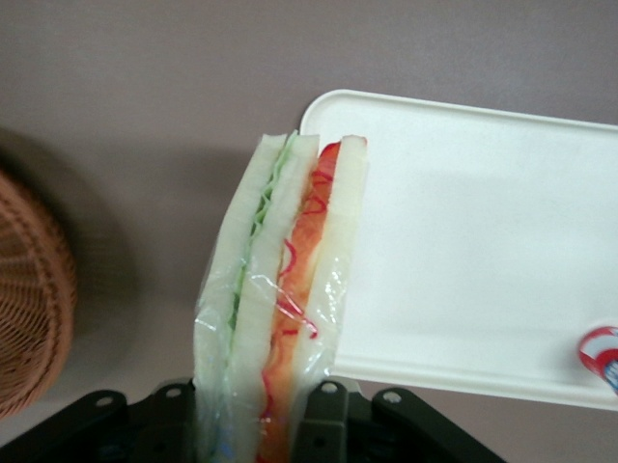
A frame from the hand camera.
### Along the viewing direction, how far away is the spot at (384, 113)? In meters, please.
Along the camera's viewing axis, the spot at (384, 113) is 0.307 m out.

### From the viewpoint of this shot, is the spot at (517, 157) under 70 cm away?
Yes

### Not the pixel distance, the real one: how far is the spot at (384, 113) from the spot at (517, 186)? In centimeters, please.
From the spot at (384, 113) to the spot at (517, 186) it is 13.1 cm.

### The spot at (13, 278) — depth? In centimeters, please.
From where the picture was taken, the spot at (13, 278) is about 35.2 cm away.

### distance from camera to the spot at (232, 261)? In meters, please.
Seen from the camera, the spot at (232, 261) lies at a depth of 0.126 m.

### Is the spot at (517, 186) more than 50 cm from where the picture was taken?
No

